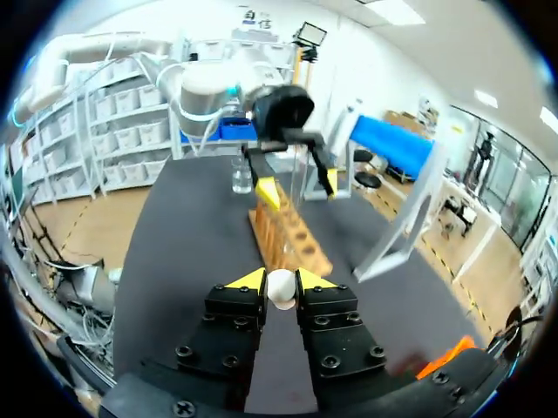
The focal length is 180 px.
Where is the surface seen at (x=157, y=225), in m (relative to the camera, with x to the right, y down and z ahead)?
(-0.302, 0.054, 0.368)

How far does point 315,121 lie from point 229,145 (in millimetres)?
1301

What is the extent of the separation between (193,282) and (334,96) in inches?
113.12

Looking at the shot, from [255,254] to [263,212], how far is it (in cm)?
8.5

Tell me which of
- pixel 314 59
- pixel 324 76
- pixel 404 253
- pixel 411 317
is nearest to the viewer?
pixel 411 317

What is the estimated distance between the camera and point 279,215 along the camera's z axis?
0.32 meters

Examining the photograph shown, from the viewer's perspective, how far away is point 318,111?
2.44 meters

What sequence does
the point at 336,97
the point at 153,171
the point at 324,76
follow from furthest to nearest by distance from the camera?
the point at 336,97 > the point at 324,76 > the point at 153,171

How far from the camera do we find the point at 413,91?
2632 millimetres

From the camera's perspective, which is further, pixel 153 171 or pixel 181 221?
pixel 153 171

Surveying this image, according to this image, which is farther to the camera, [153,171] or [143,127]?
[153,171]

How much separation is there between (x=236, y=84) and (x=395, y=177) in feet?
11.39

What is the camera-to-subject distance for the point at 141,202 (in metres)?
1.57

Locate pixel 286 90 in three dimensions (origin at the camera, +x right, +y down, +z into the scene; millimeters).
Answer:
(5, -152, 214)

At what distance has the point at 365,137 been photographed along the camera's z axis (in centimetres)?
34.8

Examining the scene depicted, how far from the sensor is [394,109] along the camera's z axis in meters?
2.78

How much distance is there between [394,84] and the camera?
2452 millimetres

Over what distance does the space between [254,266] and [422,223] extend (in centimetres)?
33.8

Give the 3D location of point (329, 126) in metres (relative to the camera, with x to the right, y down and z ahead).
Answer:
(0.724, -1.199, 2.635)

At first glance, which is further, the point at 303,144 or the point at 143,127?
the point at 143,127

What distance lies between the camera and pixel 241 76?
11.41 inches

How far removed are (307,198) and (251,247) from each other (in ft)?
0.79

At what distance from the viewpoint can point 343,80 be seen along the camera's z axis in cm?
223.5
